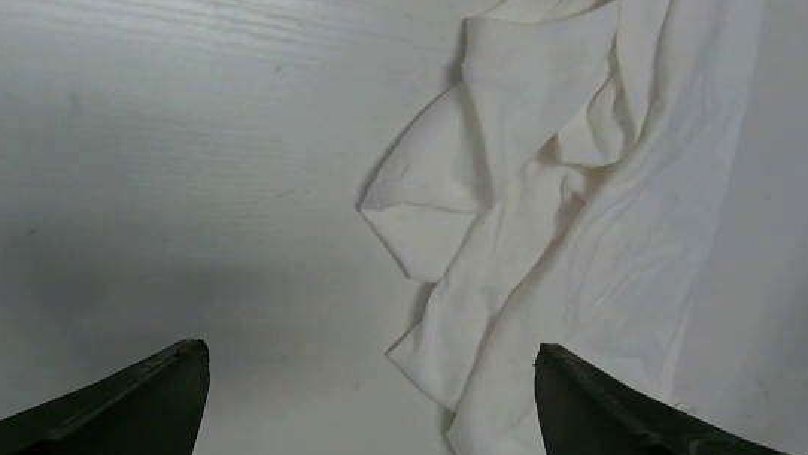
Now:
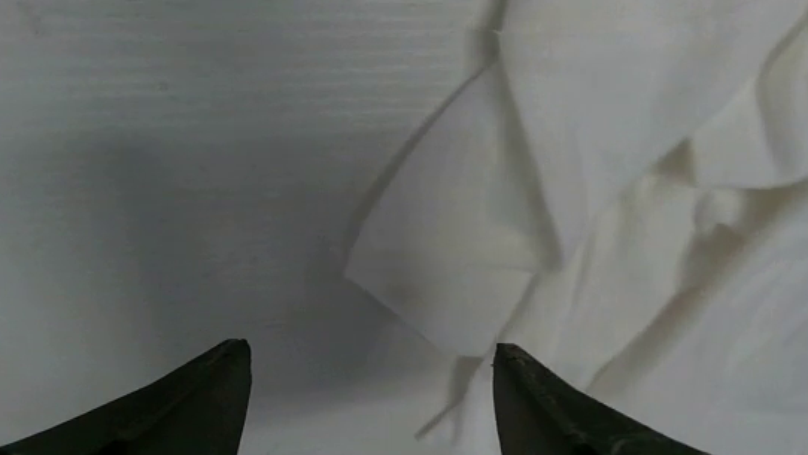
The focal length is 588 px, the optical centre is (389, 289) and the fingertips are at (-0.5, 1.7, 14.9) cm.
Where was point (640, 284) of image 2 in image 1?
[532, 230]
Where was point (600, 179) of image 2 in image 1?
[513, 154]
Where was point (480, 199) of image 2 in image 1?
[449, 161]
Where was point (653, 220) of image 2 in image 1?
[537, 188]
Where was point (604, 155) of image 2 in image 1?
[516, 139]
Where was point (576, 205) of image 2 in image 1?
[501, 165]
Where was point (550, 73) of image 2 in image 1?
[491, 87]
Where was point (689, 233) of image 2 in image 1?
[557, 198]
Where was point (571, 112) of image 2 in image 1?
[501, 109]
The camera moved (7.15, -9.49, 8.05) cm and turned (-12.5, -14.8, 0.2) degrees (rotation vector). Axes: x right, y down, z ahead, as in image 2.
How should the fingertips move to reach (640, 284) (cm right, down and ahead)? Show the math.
Match in image 1: (532, 230)
Lens distortion: small
Without the rotation = (532, 230) rotated by (12.5, 14.8, -0.2) degrees = (721, 79)
Shift in y = 79 - 284 = -205 px
Pixels from centre = 79 - 289 = -210 px
Depth = (focal length * move down - pixels from centre * move ahead) / shift = (588 * (-9.49) - (-210) * 8.05) / (-205) = (-5580.12 - (-1690.5)) / (-205) = -3889.62 / (-205) = 19.0 cm
Right of the camera = (x - centre x) * depth / focal length = (640 - 389) * 19.0 / 588 = 8.1 cm
Down from the camera = (y - centre y) * depth / focal length = (284 - 289) * 19.0 / 588 = -0.2 cm
From the fingertips = (right, down, depth) - fingertips = (8.1, -0.2, 19.0) - (-0.5, 1.7, 14.9) = (8.6, -1.9, 4.1) cm
Between the fingers? no
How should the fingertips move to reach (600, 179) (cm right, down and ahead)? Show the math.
Match in image 1: (513, 154)
Lens distortion: small
Without the rotation = (513, 154) rotated by (12.5, 14.8, -0.2) degrees = (704, -14)
Shift in y = -14 - 179 = -193 px
Pixels from centre = -14 - 289 = -303 px
Depth = (focal length * move down - pixels from centre * move ahead) / shift = (588 * (-9.49) - (-303) * 8.05) / (-193) = (-5580.12 - (-2439.15)) / (-193) = -3140.97 / (-193) = 16.3 cm
Right of the camera = (x - centre x) * depth / focal length = (600 - 389) * 16.3 / 588 = 5.8 cm
Down from the camera = (y - centre y) * depth / focal length = (179 - 289) * 16.3 / 588 = -3.0 cm
From the fingertips = (right, down, depth) - fingertips = (5.8, -3.0, 16.3) - (-0.5, 1.7, 14.9) = (6.3, -4.7, 1.4) cm
Between the fingers? no
